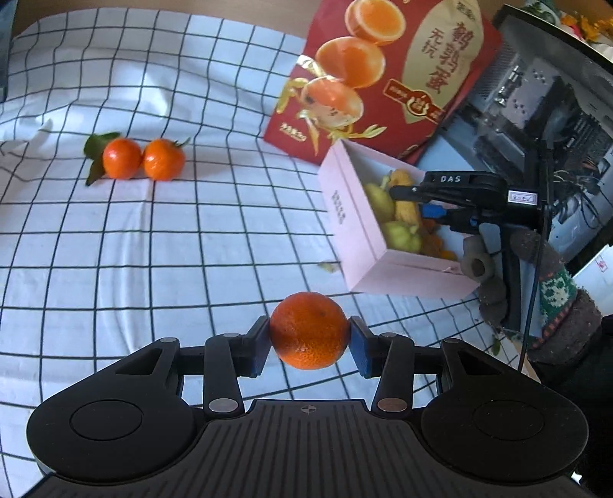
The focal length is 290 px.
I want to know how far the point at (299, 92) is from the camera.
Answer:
34.5 cm
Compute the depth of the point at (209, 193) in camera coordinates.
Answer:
29.6 cm
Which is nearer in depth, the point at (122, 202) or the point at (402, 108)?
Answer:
the point at (122, 202)
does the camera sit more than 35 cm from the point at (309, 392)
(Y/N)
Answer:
N
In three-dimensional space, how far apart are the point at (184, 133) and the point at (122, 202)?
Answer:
13.8 cm
